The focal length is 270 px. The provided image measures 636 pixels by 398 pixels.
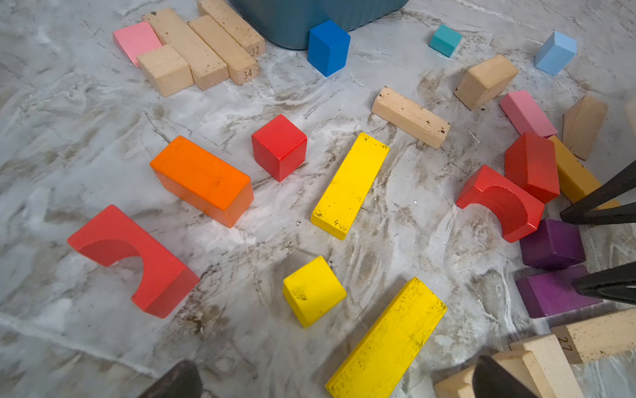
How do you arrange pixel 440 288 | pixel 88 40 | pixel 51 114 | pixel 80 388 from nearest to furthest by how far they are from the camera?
pixel 80 388, pixel 440 288, pixel 51 114, pixel 88 40

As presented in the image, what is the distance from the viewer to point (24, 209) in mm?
187

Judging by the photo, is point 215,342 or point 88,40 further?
point 88,40

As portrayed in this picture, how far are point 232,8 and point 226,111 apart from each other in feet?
0.441

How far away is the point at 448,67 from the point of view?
316 millimetres

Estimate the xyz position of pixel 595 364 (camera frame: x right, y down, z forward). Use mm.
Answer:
(205, 114, 181)

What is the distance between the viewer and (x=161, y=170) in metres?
0.179

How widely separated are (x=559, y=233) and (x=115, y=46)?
0.397m

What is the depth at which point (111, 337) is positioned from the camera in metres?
0.159

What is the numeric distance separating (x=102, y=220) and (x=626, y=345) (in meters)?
0.354

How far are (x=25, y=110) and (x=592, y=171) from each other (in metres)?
0.508

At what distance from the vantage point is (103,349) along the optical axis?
0.512ft

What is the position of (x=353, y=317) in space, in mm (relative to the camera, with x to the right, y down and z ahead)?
(24, 75, 178)

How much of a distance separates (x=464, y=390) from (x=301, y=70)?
0.277 metres

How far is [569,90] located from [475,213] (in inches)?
9.90

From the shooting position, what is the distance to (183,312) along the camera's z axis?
0.169m

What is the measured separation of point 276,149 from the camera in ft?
0.648

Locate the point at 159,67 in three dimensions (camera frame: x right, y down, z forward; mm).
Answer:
(-125, -97, 234)

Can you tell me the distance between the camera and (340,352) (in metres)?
0.168

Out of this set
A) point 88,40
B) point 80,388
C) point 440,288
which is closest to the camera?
point 80,388

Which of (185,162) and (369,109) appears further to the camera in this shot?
(369,109)

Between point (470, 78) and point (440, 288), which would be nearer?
point (440, 288)

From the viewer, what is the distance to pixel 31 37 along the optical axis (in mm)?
254
